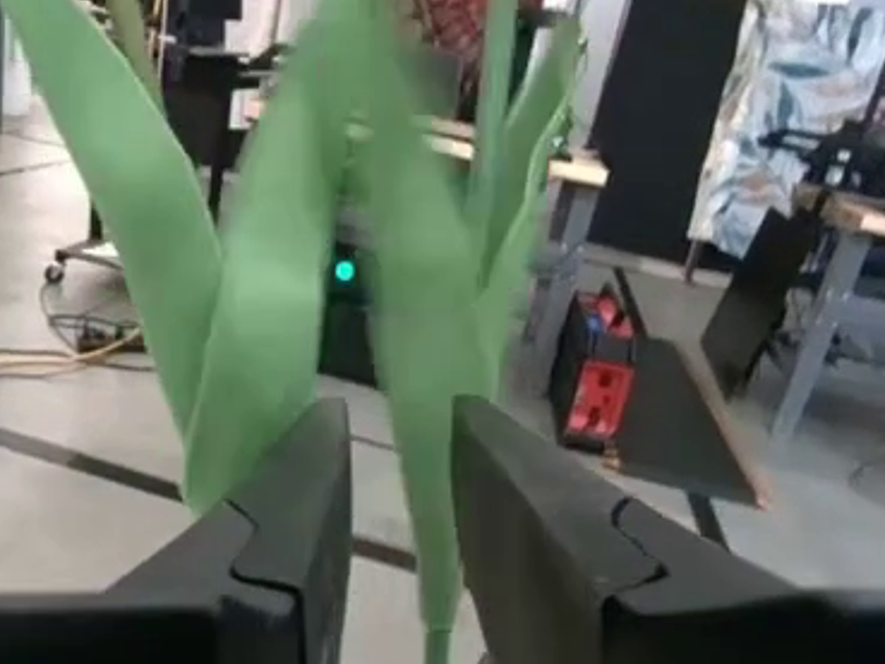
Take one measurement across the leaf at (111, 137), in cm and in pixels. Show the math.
True size ≈ 1.4 cm
Endpoints: (72, 154), (162, 116)
Size in pixels = sqrt((162 - 72)^2 + (154 - 116)^2) = 98 px
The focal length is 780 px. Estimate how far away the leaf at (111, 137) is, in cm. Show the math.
Depth = focal length * true size / size in pixels = 780 * 1.4 / 98 = 11.1 cm
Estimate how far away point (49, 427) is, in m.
2.129
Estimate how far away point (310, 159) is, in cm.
10.9
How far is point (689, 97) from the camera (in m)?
5.054
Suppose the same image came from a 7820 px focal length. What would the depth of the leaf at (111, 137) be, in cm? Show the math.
Depth = focal length * true size / size in pixels = 7820 * 1.4 / 98 = 111.7 cm
